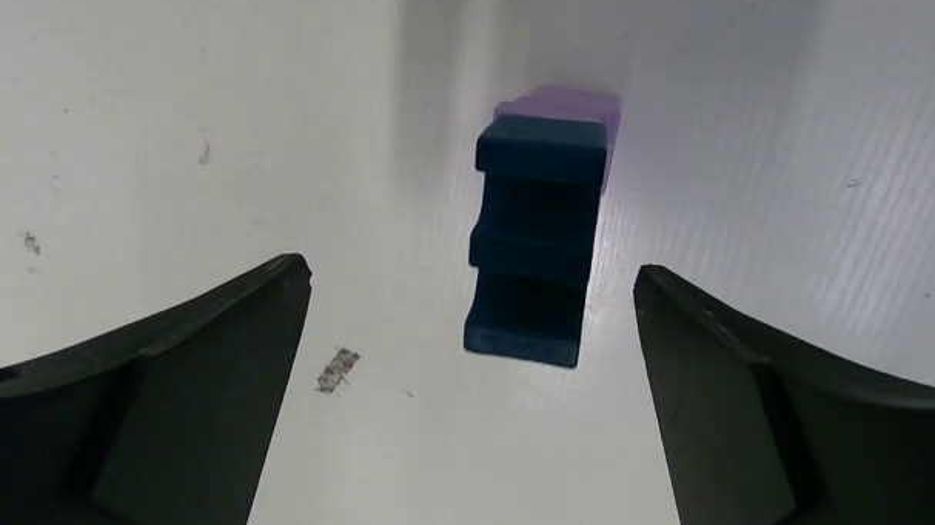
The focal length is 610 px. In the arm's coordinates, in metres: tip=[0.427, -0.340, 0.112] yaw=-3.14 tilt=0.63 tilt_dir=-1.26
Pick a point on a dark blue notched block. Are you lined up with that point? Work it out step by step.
Dark blue notched block: at (532, 247)
Going straight down, the gripper lands at: (470, 269)
Offset right in the image ≈ 0.015 m
Offset up in the image ≈ 0.007 m
Image right, in the arm's axes = (cos(yaw), sin(yaw)) = (cos(-3.14), sin(-3.14)) = (-1.000, -0.002)
Image up, in the arm's axes = (-sin(yaw), cos(yaw)) = (0.002, -1.000)
Move = offset right × image right + offset up × image up = 0.015 × (-1.000, -0.002) + 0.007 × (0.002, -1.000) = (-0.015, -0.007) m
Goal = tip + move = (0.427, -0.340) + (-0.015, -0.007) = (0.412, -0.347) m
Length of the move = √((-0.015)² + (-0.007)²) = 0.017 m
Lined up (within 0.02 m)? 0.017 < 0.02, so yes
